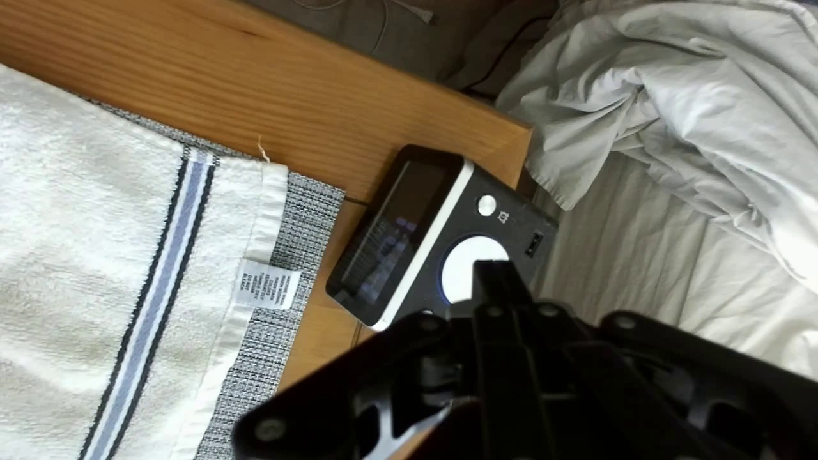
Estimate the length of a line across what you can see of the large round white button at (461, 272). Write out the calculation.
True size ≈ 3.6 cm
Edges: (443, 291), (494, 240)
Apparent size = √((494 - 443)² + (291 - 240)²) = 72 px
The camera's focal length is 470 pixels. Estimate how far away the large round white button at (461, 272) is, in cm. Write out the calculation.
Depth = focal length × true size / apparent size = 470 × 3.6 / 72 = 23.5 cm
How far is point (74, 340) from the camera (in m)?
0.23
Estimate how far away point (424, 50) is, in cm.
91.4
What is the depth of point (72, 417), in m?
0.23
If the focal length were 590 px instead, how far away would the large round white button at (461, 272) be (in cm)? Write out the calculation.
Depth = focal length × true size / apparent size = 590 × 3.6 / 72 = 29.5 cm
